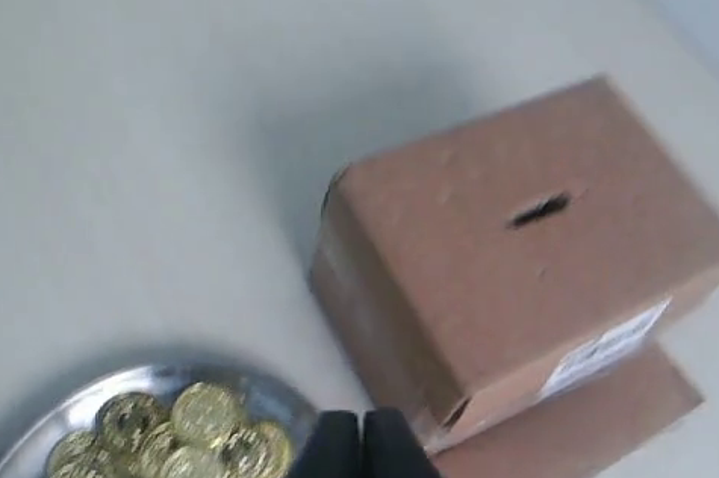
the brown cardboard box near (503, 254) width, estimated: 15.8 centimeters.
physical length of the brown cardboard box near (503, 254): 22.2 centimeters.
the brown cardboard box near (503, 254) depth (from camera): 38.4 centimeters.
